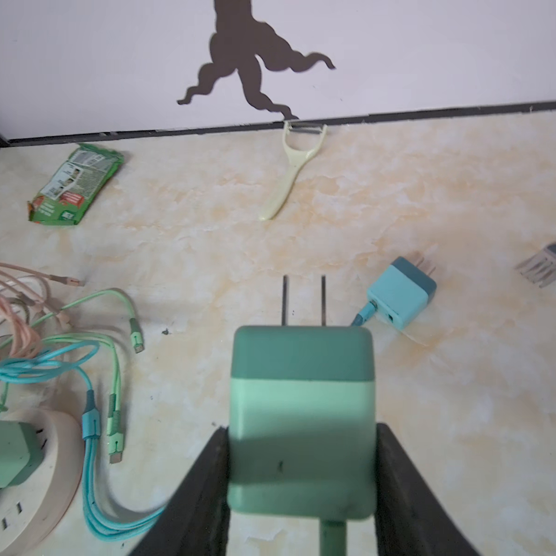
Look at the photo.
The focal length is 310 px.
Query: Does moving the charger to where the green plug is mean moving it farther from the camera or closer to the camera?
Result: Closer
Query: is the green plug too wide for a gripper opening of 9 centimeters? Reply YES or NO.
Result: NO
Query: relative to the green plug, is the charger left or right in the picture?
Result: Right
